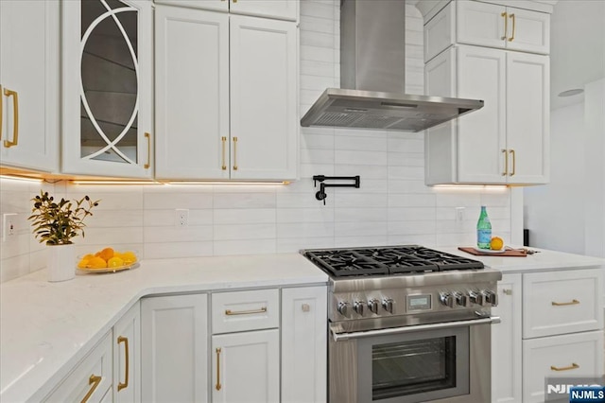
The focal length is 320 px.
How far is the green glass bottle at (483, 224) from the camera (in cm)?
234.0
